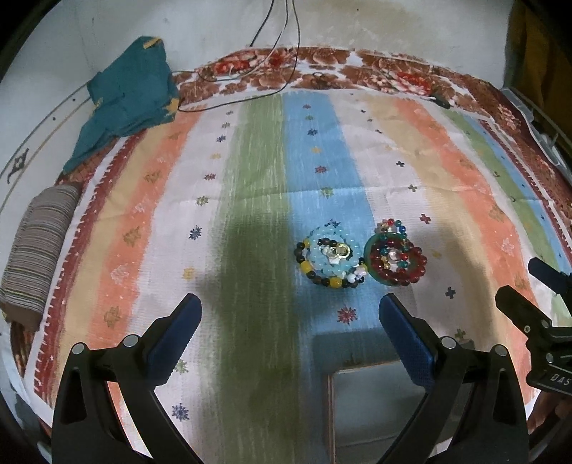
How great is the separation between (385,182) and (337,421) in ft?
1.08

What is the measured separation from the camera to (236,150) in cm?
38.2

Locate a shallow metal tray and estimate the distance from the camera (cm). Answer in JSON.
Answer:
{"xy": [375, 407], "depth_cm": 15.8}

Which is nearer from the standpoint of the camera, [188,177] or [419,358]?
[419,358]

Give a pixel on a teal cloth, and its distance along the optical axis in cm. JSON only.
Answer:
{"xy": [129, 96], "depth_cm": 46.2}

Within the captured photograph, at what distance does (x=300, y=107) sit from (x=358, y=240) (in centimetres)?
37.4

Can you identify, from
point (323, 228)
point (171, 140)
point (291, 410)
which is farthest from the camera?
point (171, 140)

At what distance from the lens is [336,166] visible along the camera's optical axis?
34.5 cm

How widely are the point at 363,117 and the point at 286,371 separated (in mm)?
505

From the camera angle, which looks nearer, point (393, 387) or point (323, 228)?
point (393, 387)

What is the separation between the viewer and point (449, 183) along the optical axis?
0.31m

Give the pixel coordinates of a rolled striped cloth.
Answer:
(36, 250)

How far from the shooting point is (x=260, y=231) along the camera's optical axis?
11.20 inches

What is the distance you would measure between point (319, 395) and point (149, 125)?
735mm

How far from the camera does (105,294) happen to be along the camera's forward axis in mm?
234

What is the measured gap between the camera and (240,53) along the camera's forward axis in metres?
0.63

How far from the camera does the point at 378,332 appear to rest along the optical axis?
8.19 inches

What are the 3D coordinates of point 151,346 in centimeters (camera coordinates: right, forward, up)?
(-5.3, 6.3, -4.2)

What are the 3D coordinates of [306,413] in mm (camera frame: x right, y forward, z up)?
(17, 162, -175)

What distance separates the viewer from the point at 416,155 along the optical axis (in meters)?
0.36
